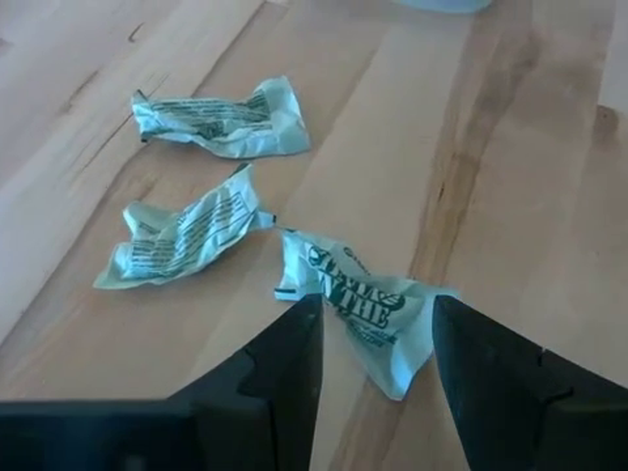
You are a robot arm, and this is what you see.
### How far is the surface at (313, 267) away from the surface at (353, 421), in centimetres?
4.1 cm

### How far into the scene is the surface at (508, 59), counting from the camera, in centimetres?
16.7 cm

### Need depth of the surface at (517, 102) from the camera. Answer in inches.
6.2 in

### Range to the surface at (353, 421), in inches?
4.3 in

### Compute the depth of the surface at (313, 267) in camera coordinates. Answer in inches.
4.6 in

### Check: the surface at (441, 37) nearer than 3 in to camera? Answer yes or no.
no

